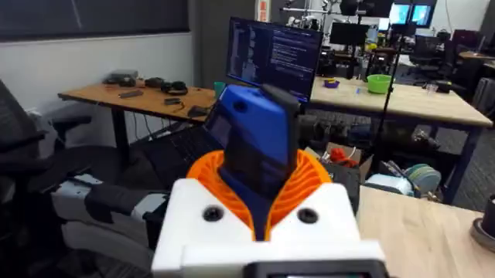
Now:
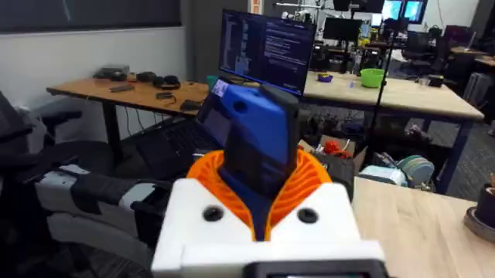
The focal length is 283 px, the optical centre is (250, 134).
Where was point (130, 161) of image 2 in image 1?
[137, 165]
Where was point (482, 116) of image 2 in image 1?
[490, 122]
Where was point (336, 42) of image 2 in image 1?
[343, 46]
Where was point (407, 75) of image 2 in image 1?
[414, 80]
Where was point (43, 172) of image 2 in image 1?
[59, 182]
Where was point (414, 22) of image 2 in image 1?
[421, 26]
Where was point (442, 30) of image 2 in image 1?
[450, 34]
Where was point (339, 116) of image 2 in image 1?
[346, 121]
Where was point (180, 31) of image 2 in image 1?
[188, 37]
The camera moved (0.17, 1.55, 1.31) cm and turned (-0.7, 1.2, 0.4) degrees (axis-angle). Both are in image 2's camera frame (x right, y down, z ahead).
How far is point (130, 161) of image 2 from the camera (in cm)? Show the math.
In image 1: (137, 165)
Lens distortion: small
With the camera's turn undone = (137, 165) rotated by (0.7, -1.2, -0.4) degrees = (130, 163)
Parallax in y = 163 − 161 = 2 px, too small to triangulate
Depth by eye ≈ 249.4 cm
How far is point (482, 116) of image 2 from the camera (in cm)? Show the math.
In image 1: (490, 122)
Lens distortion: small
With the camera's turn undone = (490, 122) rotated by (0.7, -1.2, -0.4) degrees = (480, 117)
Parallax in x = 480 − 482 = -2 px, too small to triangulate
Depth by eye ≈ 183.3 cm
